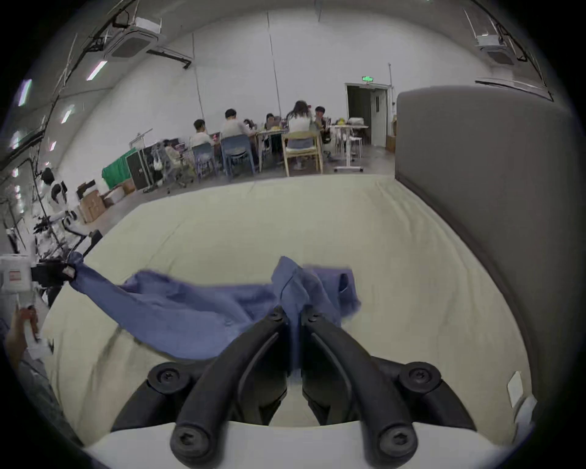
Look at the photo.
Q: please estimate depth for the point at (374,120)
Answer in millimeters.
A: The camera is 4967 millimeters from the point at (374,120).
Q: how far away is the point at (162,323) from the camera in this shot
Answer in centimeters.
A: About 20 centimeters from the camera.
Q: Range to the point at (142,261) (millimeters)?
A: 483 millimeters.
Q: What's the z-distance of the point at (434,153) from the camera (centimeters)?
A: It's about 49 centimeters away.
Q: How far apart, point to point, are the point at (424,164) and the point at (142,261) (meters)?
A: Close to 1.20 meters.
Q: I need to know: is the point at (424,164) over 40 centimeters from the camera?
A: Yes
